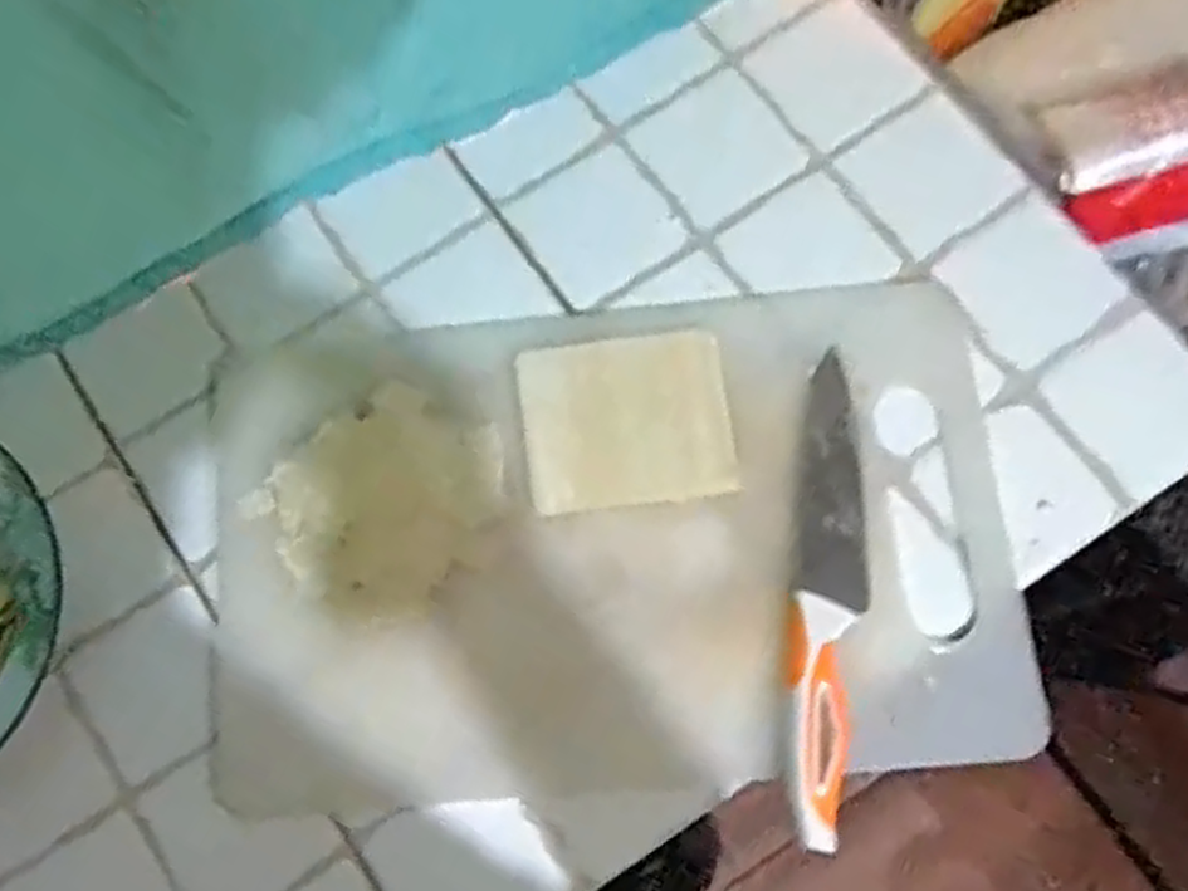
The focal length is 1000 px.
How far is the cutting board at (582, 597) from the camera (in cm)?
50.5
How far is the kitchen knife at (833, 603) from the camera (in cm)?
48.7
